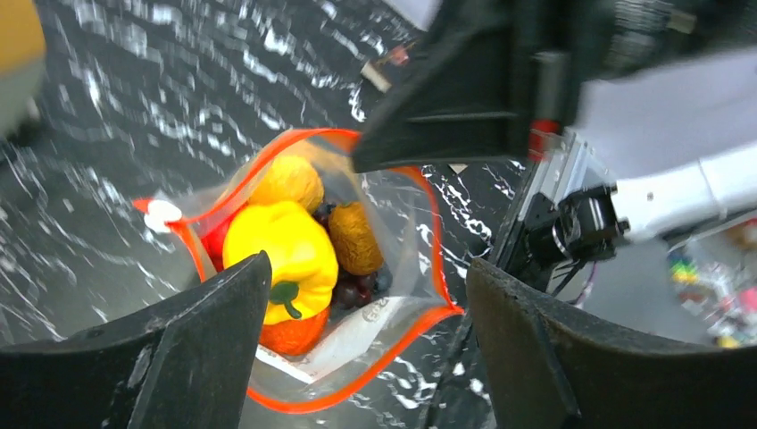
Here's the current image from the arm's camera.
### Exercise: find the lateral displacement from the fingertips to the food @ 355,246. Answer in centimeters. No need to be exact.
1 left

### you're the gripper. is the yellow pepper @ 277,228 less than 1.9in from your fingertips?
No

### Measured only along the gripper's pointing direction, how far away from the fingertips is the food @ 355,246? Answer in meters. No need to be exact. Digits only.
0.10

